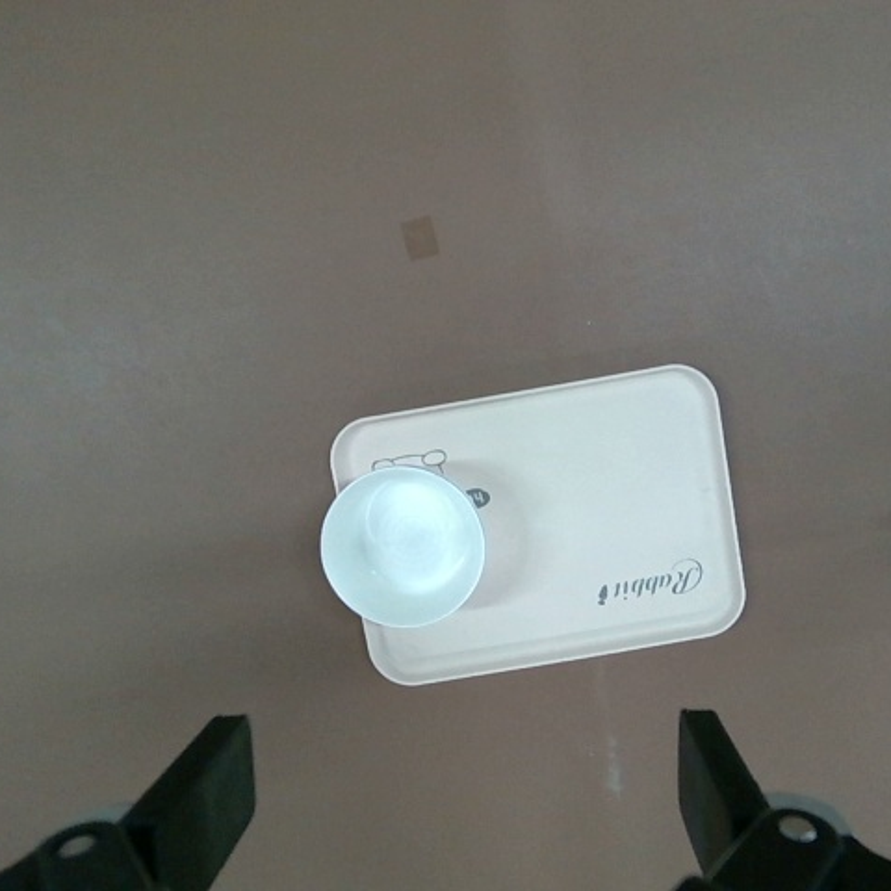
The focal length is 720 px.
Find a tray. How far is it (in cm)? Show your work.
Location: (596, 483)
Endpoints: (517, 393), (563, 660)
Apparent size = √((563 − 517)² + (660 − 393)²) = 271 px
True size ≈ 22.0 cm
Distance = focal length × true size / apparent size = 720 × 22.0 / 271 = 58.5 cm
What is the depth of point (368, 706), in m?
0.594
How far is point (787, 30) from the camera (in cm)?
53.4
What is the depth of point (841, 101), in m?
0.539
